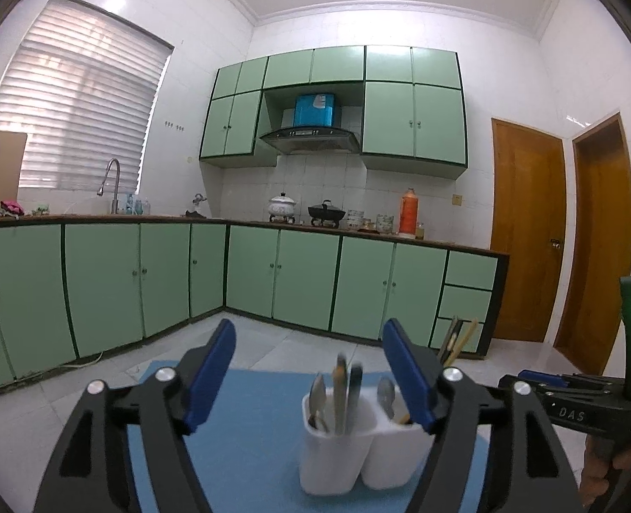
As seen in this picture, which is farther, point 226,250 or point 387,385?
point 226,250

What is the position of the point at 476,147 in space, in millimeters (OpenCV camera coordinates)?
(1445, -977, 1865)

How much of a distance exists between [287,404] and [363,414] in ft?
0.65

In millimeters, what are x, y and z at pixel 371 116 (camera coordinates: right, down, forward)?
(417, -1040, 1709)

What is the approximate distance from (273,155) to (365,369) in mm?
2007

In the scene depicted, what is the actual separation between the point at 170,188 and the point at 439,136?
2.20 meters

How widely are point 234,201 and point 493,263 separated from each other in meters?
2.46

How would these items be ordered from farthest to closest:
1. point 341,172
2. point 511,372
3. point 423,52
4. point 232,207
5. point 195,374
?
point 232,207 → point 341,172 → point 423,52 → point 511,372 → point 195,374

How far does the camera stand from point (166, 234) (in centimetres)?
142.5

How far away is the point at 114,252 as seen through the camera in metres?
1.06

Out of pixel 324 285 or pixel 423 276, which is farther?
pixel 324 285

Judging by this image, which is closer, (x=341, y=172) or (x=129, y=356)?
(x=129, y=356)

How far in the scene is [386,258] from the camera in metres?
1.68

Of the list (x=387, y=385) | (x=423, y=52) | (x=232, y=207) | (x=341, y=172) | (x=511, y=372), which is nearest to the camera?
(x=387, y=385)

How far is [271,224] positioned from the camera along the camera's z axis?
192.8 cm

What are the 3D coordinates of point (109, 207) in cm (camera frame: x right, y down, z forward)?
(-141.6, -34.4, 135.9)

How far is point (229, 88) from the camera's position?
2076 millimetres

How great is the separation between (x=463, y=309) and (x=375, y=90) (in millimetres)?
1723

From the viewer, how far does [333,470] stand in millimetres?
199

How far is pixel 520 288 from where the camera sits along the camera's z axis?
1851 mm

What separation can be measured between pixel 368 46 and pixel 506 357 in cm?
276.3

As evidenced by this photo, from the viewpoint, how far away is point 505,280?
1427 mm

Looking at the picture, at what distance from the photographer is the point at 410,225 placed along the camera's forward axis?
167.6 centimetres
